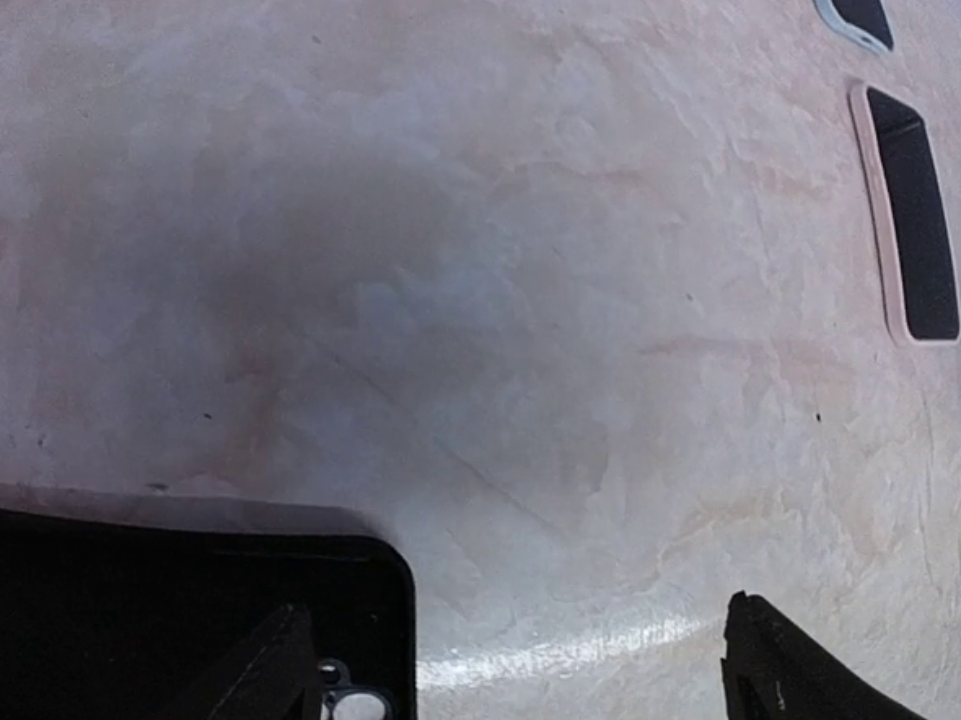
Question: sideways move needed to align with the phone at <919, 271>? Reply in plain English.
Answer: Laterally, the phone at <919, 271> lies away from the gripper tips by 0.219 m right.

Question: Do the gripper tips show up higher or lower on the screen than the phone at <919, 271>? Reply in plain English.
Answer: The gripper tips are lower in the photo.

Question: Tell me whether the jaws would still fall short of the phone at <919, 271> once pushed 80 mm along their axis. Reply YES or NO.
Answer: YES

